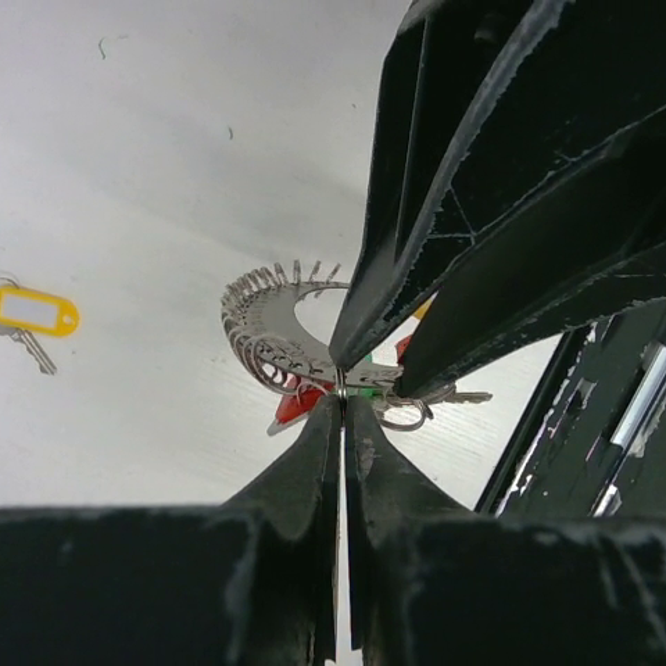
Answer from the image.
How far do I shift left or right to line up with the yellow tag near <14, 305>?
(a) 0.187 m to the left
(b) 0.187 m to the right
(a)
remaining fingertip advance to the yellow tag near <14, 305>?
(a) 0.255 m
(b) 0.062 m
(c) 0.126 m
(c)
